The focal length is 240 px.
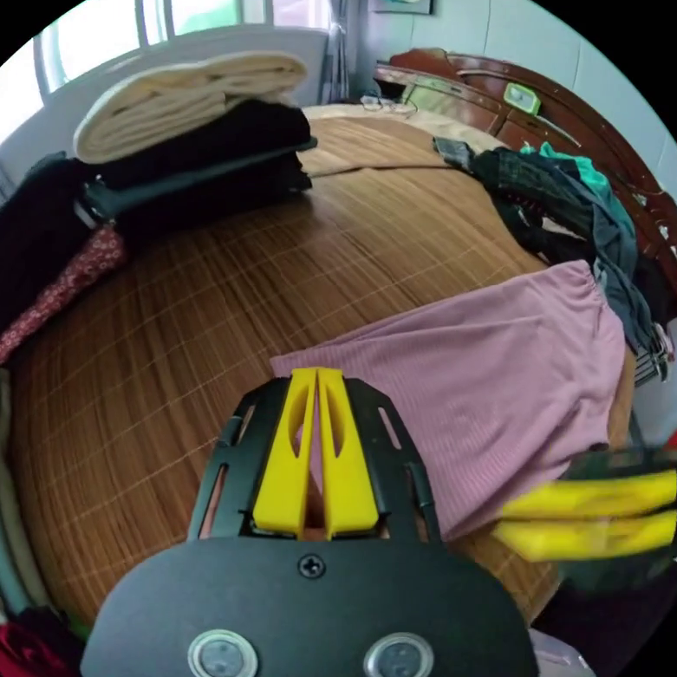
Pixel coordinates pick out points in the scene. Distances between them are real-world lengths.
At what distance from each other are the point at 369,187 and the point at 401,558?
0.657 metres

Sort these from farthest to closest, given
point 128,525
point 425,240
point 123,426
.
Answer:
1. point 425,240
2. point 123,426
3. point 128,525

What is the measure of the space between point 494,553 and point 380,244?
48.7 centimetres

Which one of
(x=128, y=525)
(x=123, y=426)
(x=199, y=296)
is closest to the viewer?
(x=128, y=525)

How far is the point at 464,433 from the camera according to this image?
231 mm

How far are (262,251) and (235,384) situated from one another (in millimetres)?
231

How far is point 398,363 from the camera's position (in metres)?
0.267

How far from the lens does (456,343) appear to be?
292 millimetres

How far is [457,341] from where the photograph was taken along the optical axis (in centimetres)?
29.3

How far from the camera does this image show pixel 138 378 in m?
0.249

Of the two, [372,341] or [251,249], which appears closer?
[372,341]

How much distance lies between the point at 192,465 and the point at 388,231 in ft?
1.597

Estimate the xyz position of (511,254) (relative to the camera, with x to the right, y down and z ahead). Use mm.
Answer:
(411, -211, 492)

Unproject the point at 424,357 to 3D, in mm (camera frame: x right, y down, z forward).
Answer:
(100, 20, 275)

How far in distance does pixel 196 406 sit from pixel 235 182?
39.3 cm

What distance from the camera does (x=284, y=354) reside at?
28.6 cm

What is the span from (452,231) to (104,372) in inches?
27.05

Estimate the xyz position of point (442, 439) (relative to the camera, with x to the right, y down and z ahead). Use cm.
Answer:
(10.9, 9.8, 22.5)

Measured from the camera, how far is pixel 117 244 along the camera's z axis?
298mm

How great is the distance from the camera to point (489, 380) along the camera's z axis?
0.890 ft

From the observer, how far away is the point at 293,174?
432 mm

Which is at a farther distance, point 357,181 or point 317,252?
point 357,181
